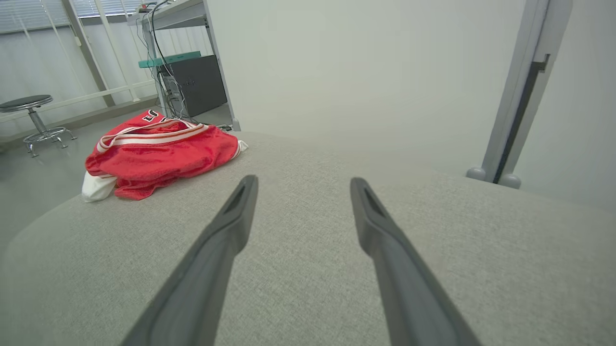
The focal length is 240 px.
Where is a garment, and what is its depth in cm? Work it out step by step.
Pixel: (158, 156)
Opposite edges: (83, 181), (214, 125)
Apparent size = sqrt((214 - 83)**2 + (181 - 125)**2) = 142 px
Physical size ~ 22.2 cm
Distance from the camera = focal length * physical size / apparent size = 240 * 22.2 / 142 = 37.5 cm
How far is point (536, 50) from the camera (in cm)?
41.7
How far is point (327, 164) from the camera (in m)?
0.397
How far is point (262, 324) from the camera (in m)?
0.179
